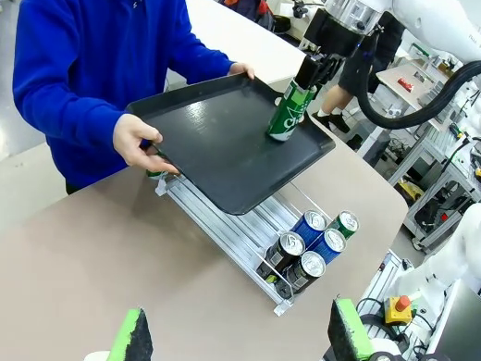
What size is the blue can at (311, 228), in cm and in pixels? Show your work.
Actual span ≈ 5.2 cm
Edges: (300, 217), (319, 236)
Span in the image = √((319 - 300)² + (236 - 217)²) = 27 px
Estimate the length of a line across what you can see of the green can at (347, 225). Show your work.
Actual span ≈ 4.9 cm
Edges: (336, 217), (355, 232)
Span in the image = √((355 - 336)² + (232 - 217)²) = 24 px
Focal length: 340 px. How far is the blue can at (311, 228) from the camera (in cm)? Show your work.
Depth = focal length × actual span / span in the image = 340 × 5.2 / 27 = 65.5 cm
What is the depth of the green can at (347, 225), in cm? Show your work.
Depth = focal length × actual span / span in the image = 340 × 4.9 / 24 = 69.4 cm
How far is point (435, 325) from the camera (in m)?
0.897
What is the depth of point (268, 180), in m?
0.604
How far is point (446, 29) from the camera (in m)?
0.336
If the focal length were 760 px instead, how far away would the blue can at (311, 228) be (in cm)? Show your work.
Depth = focal length × actual span / span in the image = 760 × 5.2 / 27 = 146.4 cm
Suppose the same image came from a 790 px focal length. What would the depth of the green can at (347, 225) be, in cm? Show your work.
Depth = focal length × actual span / span in the image = 790 × 4.9 / 24 = 161.3 cm
